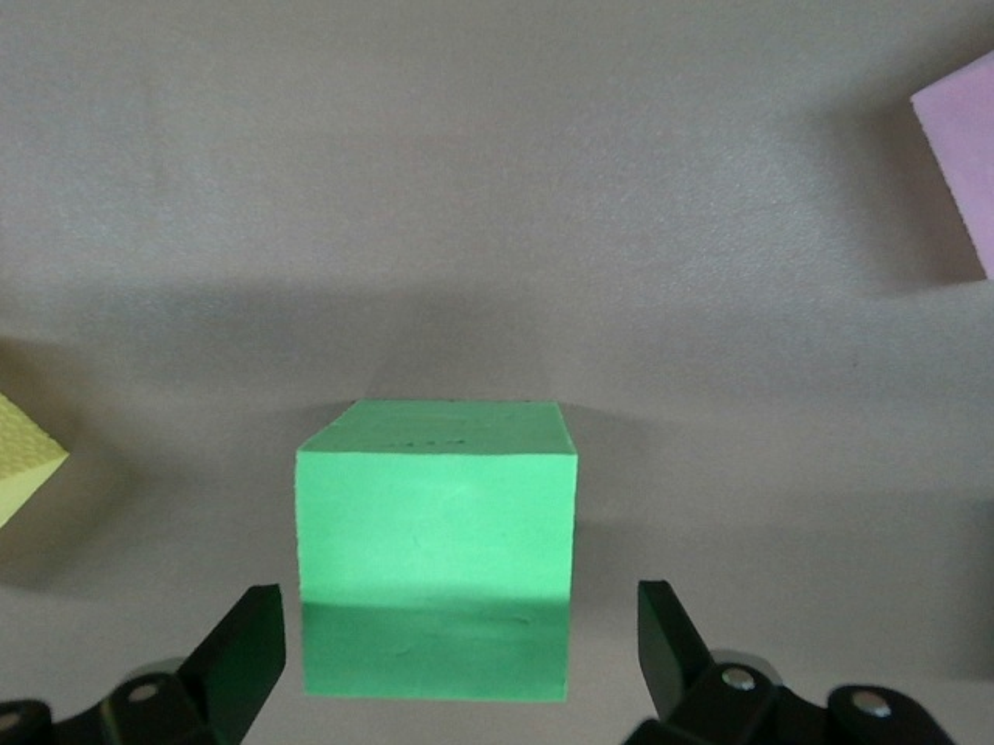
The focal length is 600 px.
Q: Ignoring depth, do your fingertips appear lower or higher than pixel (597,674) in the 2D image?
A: higher
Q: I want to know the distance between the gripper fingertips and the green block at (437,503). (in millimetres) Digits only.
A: 49
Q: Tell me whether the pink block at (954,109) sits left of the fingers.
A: no
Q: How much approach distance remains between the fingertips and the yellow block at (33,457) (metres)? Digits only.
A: 0.024
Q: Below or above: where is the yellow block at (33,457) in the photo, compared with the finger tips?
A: above
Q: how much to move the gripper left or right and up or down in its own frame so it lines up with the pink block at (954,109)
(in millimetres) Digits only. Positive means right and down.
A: [136, -132]
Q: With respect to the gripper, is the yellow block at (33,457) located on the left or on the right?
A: left
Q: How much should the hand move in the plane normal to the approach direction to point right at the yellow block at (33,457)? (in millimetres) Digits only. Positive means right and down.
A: [-133, -32]
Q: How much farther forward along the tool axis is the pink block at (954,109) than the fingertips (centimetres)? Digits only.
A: 1.4
